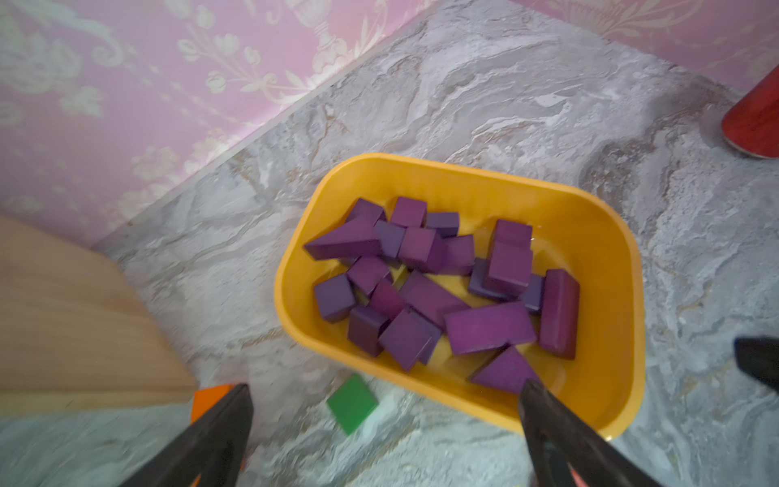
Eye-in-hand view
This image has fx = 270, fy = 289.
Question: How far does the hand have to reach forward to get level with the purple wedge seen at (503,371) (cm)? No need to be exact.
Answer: 7

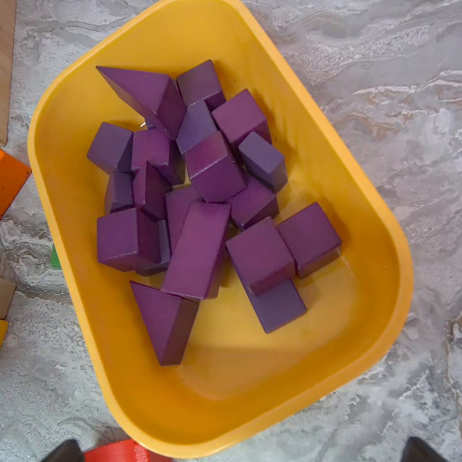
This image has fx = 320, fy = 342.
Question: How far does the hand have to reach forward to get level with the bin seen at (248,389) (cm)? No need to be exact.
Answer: 9

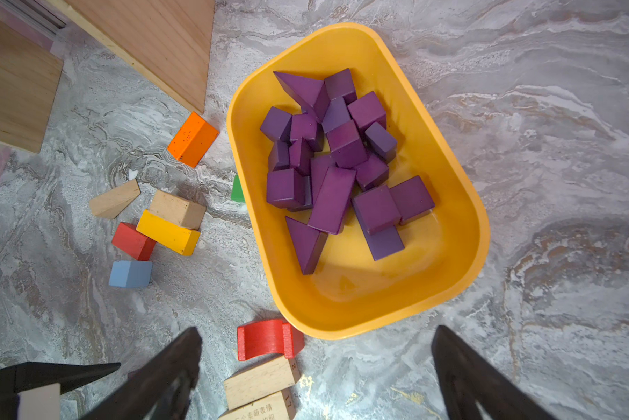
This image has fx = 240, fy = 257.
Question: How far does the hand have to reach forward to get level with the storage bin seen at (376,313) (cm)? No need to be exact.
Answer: 6

